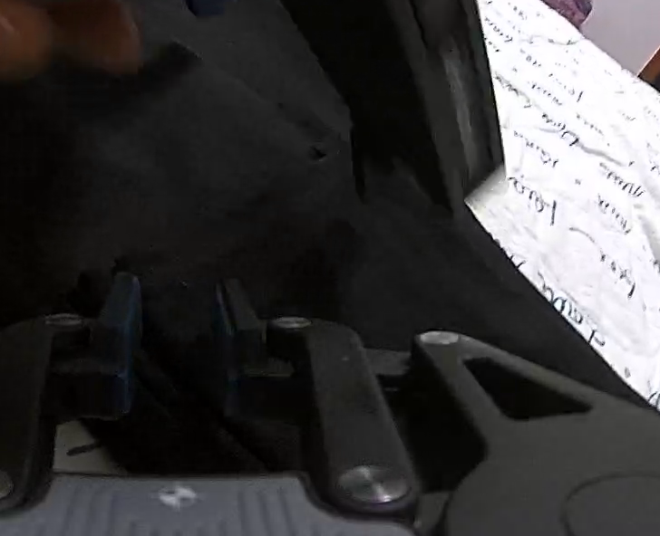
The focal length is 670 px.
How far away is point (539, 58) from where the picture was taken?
1.856 ft

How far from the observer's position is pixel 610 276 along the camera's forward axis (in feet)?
1.116

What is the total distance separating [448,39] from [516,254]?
19.3 cm

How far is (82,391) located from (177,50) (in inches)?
6.99

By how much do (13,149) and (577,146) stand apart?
1.273 ft

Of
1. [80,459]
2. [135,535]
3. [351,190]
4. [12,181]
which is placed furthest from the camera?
[351,190]

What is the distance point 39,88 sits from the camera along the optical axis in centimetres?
18.4

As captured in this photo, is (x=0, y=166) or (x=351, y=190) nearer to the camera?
(x=0, y=166)

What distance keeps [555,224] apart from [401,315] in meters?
0.180

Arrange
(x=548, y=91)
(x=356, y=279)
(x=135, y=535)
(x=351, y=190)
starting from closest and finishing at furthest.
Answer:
(x=135, y=535) → (x=356, y=279) → (x=351, y=190) → (x=548, y=91)

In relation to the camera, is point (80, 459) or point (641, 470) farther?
point (80, 459)

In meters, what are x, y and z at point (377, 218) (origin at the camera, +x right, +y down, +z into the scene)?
(0.017, -0.017, 0.235)

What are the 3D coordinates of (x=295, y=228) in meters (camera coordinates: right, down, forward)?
(-0.010, -0.012, 0.196)

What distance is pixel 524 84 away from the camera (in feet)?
1.592

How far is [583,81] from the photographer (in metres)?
0.600

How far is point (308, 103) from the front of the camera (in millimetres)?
266

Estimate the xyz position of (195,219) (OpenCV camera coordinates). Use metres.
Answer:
(-0.036, -0.013, 0.177)

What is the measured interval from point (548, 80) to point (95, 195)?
1.514 ft

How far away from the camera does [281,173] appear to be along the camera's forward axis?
21.3 cm

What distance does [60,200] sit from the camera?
0.533ft

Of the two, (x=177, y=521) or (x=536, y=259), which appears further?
(x=536, y=259)

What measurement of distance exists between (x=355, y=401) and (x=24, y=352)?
0.143ft

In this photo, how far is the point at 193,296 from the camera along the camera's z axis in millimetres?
159
